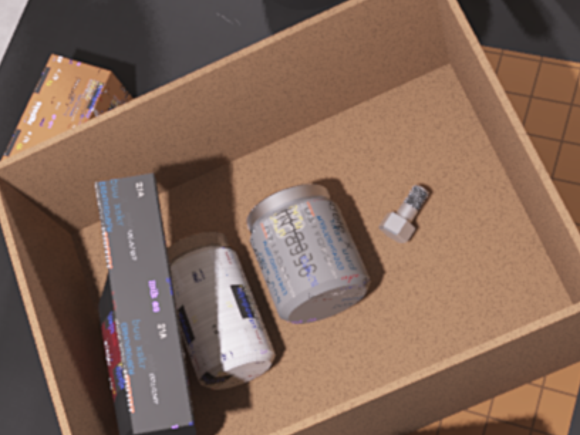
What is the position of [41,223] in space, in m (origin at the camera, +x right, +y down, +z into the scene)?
(-0.218, 0.006, 1.019)

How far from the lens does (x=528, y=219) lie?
101.0cm

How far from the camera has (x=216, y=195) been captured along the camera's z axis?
108.0 centimetres

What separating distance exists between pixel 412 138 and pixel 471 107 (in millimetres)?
59

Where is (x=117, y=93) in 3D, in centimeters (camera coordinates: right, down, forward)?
(-16.2, -11.7, 108.8)

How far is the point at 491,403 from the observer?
3.182ft

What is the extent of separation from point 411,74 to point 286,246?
8.57 inches

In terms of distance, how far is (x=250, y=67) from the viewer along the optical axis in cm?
95.0

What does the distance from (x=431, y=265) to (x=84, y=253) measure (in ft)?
1.06

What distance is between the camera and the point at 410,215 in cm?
101.5

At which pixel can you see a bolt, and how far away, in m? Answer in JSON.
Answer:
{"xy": [404, 216], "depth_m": 1.014}

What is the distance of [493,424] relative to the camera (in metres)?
0.96

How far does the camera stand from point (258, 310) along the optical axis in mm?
1003

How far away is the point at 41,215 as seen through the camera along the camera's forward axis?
1031 millimetres

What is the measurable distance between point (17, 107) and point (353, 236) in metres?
0.38
